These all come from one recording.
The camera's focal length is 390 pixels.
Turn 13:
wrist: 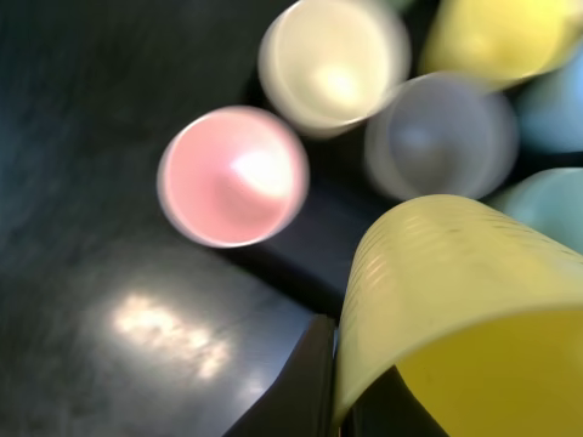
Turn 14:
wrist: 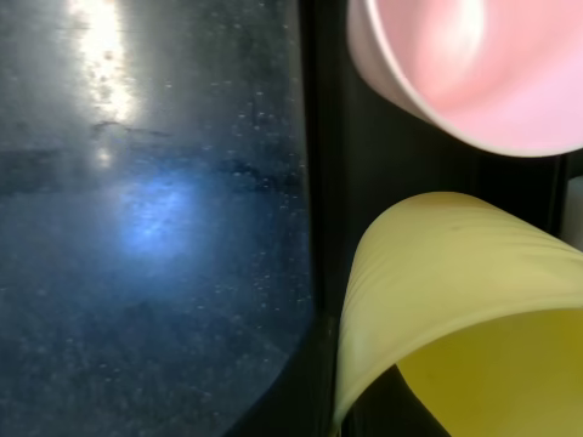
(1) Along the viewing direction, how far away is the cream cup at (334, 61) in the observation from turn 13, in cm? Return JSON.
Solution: {"estimate_cm": 22.7}
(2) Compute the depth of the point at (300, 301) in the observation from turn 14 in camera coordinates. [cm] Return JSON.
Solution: {"estimate_cm": 17.9}
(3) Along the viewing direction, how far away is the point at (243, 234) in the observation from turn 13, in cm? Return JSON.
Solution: {"estimate_cm": 21.3}
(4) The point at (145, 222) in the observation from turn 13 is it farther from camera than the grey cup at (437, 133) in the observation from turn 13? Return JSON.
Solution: {"estimate": true}
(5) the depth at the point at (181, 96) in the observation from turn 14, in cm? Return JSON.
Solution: {"estimate_cm": 15.4}
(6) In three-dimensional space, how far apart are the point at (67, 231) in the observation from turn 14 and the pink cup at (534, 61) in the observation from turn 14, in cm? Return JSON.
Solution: {"estimate_cm": 18.0}
